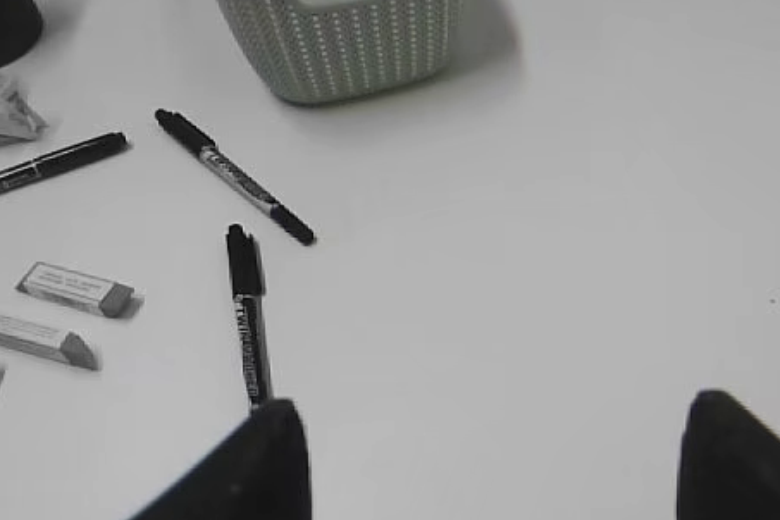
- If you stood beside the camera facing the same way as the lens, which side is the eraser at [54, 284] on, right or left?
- left
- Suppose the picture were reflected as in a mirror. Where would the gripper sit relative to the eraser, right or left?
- left
